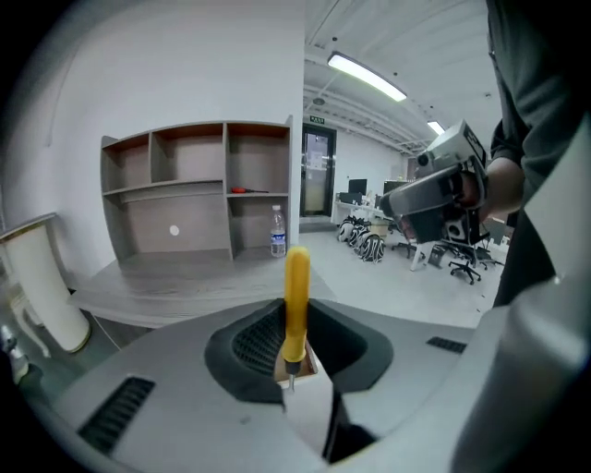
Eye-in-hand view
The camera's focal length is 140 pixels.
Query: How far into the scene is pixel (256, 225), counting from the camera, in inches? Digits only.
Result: 26.3
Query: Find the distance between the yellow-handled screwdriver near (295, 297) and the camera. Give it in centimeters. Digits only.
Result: 10.2
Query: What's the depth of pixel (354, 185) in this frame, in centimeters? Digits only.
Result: 301.6
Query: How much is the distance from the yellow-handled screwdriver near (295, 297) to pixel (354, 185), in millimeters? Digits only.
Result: 3434
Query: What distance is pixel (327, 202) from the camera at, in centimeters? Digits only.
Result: 361.3
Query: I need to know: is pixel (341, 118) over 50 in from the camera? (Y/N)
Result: Y.
